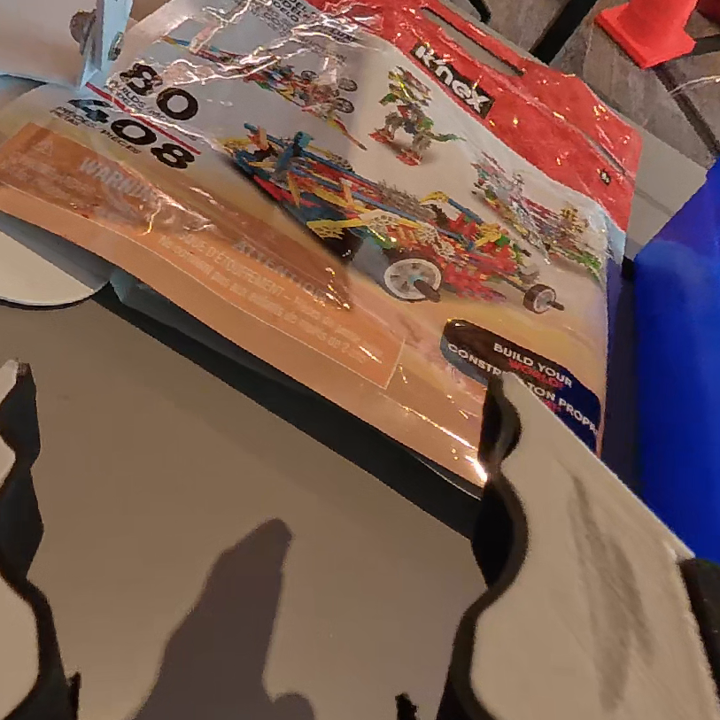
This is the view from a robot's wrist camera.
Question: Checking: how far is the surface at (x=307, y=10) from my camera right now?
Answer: Maybe 39.0 centimetres.

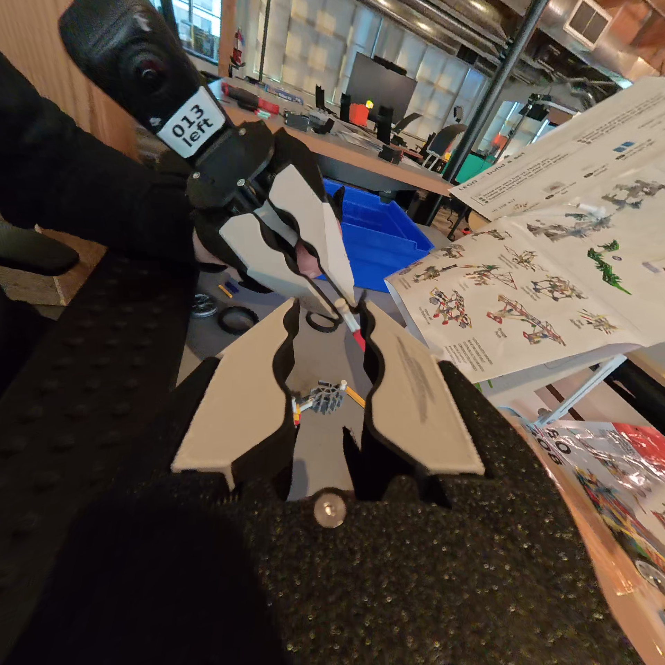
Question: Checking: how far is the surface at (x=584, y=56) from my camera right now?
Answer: Maybe 405.0 centimetres.

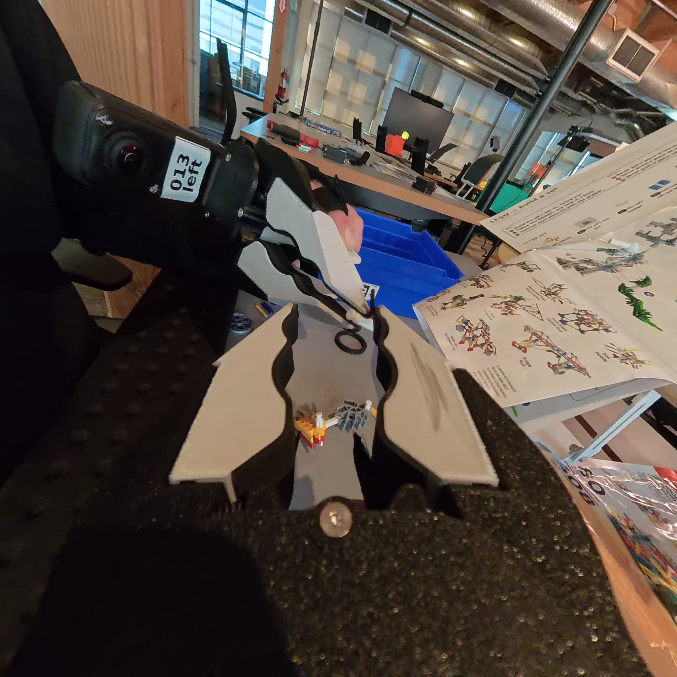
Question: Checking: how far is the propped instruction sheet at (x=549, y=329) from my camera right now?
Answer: Maybe 23.3 centimetres.

